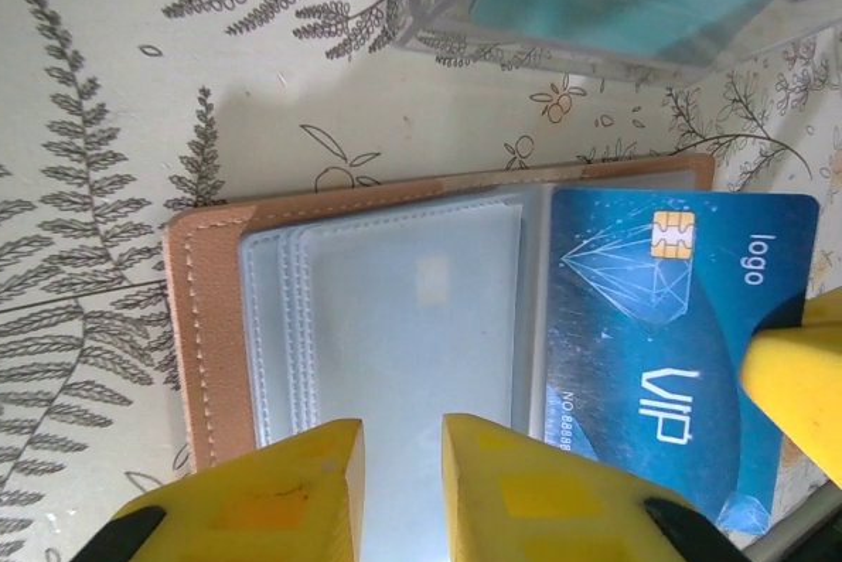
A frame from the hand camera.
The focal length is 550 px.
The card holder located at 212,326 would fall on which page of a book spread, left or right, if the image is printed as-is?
left
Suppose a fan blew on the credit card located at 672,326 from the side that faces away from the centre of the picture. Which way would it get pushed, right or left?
left
